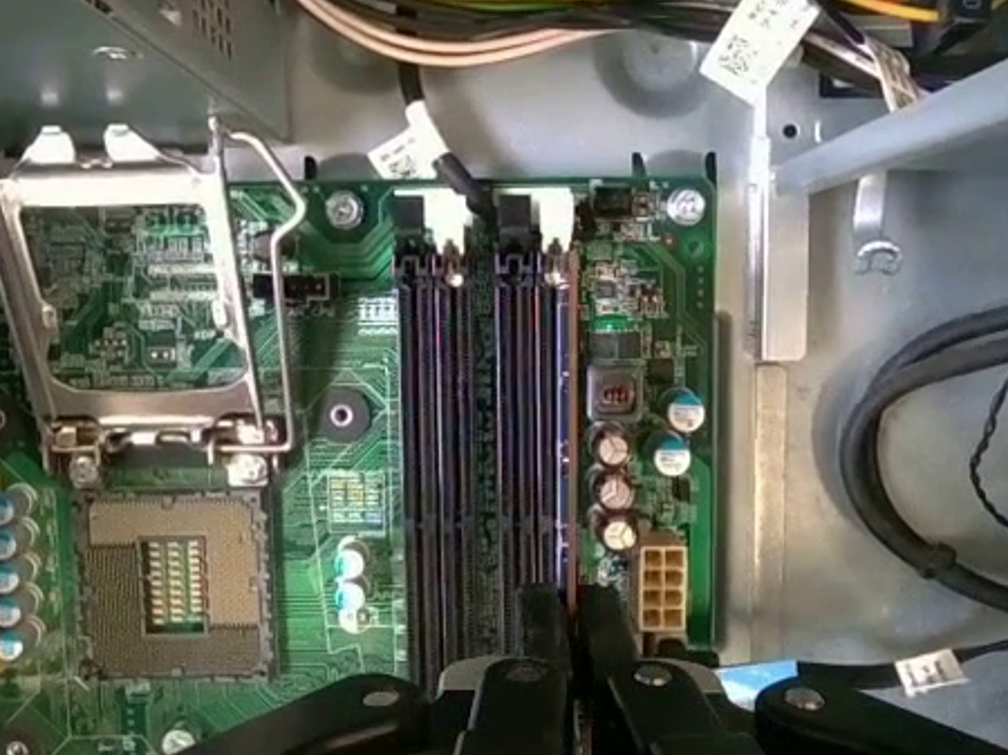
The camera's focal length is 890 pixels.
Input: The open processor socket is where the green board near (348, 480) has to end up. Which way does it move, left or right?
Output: Left.
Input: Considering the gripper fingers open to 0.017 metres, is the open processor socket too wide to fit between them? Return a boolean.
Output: True
